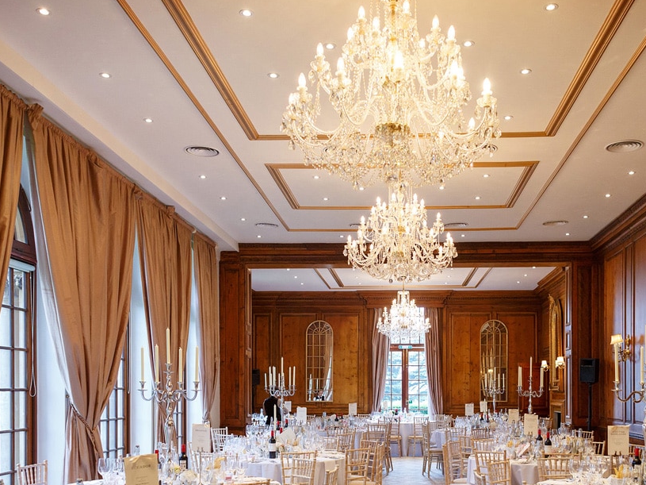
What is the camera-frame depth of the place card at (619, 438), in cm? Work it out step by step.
Edge pixels: (618, 425), (618, 455)
True span parallel to the image plane ~ 25.4 cm
Span in the image = 455 - 425 = 30 px
Focal length ~ 740 px
Distance from the camera = focal length * true span / span in the image = 740 * 25.4 / 30 = 626.5 cm
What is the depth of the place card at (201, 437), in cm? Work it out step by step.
Edge pixels: (201, 423), (201, 452)
True span parallel to the image plane ~ 26.3 cm
Span in the image = 452 - 423 = 29 px
Distance from the camera = focal length * true span / span in the image = 740 * 26.3 / 29 = 671.1 cm
